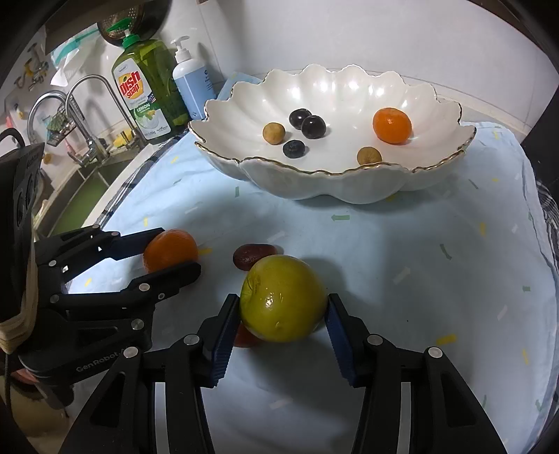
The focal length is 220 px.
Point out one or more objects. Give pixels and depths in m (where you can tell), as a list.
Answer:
- dark red date (254, 256)
- yellow-green apple (282, 297): 0.094 m

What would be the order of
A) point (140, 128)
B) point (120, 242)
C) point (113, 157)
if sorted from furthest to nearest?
point (113, 157), point (140, 128), point (120, 242)

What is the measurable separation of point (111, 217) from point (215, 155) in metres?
0.219

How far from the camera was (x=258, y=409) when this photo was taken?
0.320 ft

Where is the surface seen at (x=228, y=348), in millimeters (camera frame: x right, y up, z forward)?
(-25, -49, 87)

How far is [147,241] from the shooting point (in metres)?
0.151

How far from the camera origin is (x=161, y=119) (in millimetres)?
304

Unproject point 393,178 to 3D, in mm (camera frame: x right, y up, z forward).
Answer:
(59, 33, 100)

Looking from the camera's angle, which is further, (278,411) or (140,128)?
(140,128)

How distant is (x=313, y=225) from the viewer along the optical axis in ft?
0.538

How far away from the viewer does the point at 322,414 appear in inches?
3.57

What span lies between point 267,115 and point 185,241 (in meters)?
0.213

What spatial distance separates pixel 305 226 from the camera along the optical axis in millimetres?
164

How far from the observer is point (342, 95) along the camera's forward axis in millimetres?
252

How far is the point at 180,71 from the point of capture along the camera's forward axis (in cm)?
24.8

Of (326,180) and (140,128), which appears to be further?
(140,128)

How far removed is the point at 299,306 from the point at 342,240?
0.074m
